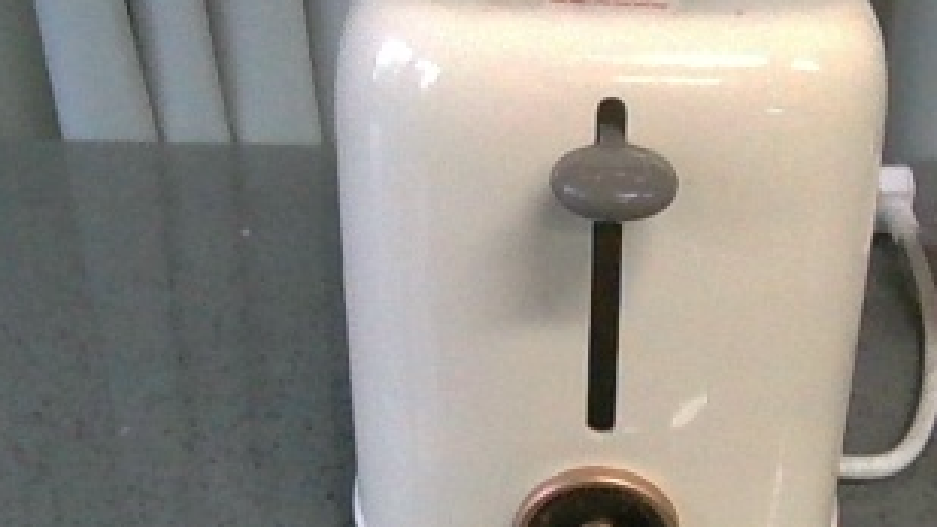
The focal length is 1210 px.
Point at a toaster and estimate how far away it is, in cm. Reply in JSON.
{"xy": [607, 165], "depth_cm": 22.7}
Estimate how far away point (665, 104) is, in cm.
24.3
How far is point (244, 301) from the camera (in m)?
0.488
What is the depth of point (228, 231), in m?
0.548
